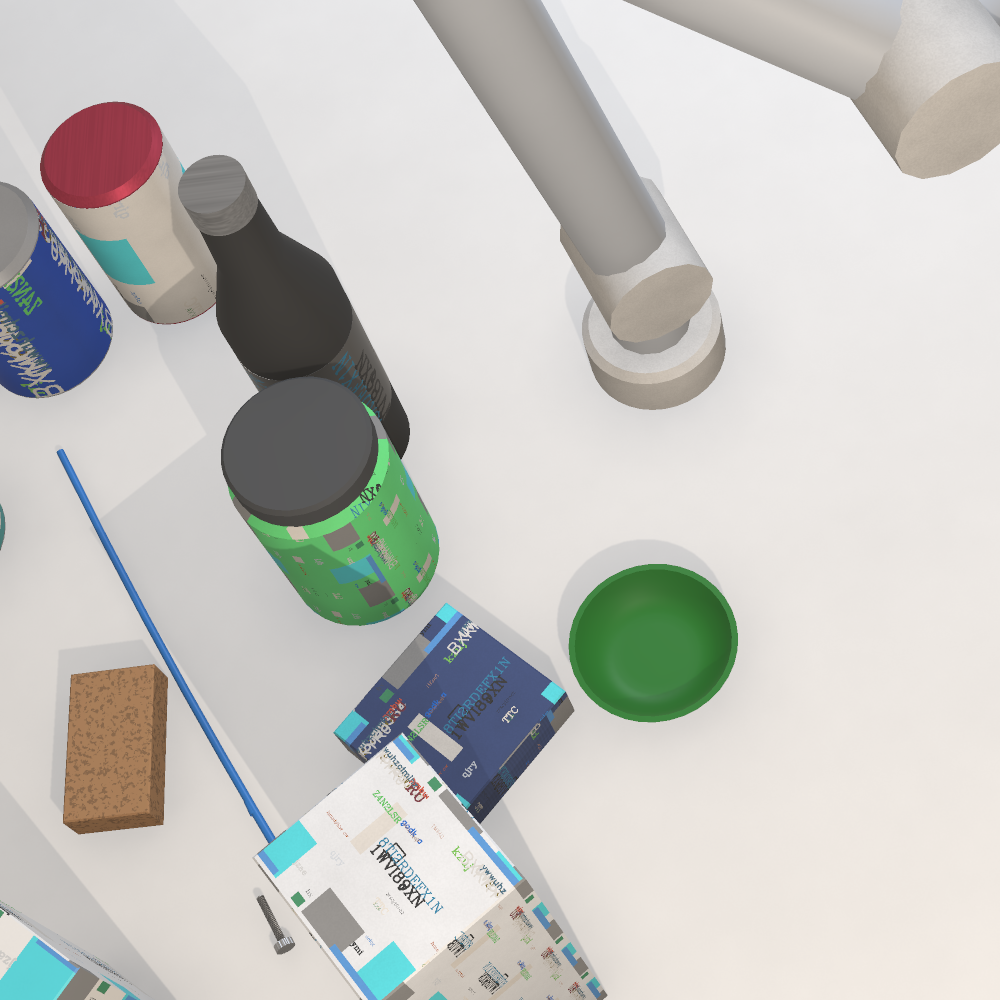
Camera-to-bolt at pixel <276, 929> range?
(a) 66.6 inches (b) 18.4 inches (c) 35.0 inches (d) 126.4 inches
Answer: (c) 35.0 inches
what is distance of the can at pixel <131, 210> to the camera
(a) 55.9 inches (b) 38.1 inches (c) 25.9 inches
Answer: (b) 38.1 inches
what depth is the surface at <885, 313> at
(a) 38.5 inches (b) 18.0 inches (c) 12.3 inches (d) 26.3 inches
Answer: (a) 38.5 inches
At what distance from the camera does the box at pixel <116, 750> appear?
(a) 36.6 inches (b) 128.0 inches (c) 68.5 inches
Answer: (a) 36.6 inches
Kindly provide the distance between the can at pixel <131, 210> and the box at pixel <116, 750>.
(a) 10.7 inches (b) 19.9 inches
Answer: (a) 10.7 inches
